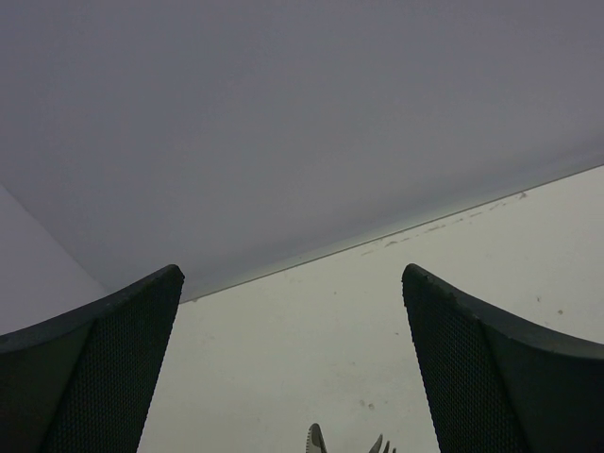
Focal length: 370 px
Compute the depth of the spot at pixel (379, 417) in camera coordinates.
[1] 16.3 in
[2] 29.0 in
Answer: 1
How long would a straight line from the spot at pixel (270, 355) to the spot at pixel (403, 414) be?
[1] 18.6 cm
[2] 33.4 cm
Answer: 1
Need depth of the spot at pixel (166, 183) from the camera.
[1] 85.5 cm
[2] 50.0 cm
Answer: 2
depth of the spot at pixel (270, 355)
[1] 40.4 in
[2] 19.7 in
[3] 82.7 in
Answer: 2
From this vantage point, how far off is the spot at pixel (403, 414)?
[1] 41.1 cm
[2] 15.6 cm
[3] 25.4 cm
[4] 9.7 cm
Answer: 1
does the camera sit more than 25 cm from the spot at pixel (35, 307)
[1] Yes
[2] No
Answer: 1
